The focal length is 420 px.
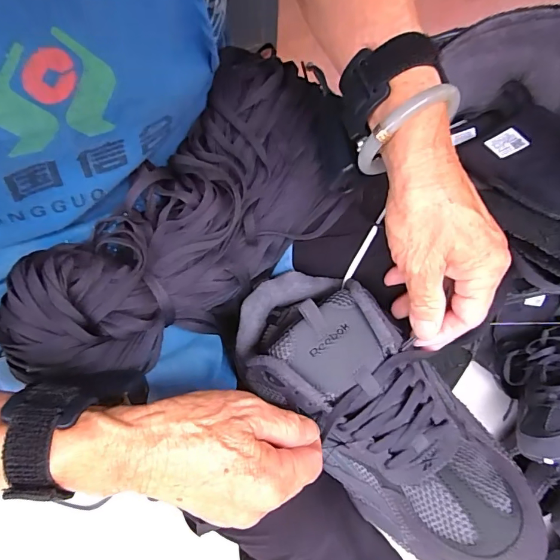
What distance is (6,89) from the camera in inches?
7.43

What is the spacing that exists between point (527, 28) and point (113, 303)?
1.230ft

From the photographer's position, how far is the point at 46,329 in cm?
25.3

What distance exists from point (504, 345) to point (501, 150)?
38.7cm

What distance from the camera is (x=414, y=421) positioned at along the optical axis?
0.267 meters

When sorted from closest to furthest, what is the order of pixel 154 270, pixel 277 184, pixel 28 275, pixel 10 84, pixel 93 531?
pixel 10 84
pixel 28 275
pixel 154 270
pixel 277 184
pixel 93 531

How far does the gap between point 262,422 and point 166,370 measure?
114 millimetres

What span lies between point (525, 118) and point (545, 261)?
0.147m

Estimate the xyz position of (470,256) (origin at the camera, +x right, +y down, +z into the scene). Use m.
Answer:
(0.108, -0.012, 0.241)

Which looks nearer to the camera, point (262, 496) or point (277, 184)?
point (262, 496)

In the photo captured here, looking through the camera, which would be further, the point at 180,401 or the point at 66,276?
the point at 66,276

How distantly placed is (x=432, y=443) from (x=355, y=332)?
86 mm

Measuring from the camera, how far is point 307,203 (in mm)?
341

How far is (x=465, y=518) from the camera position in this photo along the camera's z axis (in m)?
0.242

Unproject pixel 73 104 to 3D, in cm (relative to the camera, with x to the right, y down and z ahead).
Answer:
(-10.4, -8.8, 21.6)

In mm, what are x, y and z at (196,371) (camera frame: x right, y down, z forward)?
(-64, 71, 311)

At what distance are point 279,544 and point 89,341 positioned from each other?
19.5cm

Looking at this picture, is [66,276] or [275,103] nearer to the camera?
[66,276]

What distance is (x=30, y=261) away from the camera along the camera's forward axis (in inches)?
10.25

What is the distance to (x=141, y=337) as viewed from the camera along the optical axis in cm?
29.2

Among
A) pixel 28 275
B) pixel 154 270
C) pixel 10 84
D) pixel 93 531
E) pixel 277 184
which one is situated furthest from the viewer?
pixel 93 531

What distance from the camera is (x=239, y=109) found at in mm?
346

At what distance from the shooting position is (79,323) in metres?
0.262
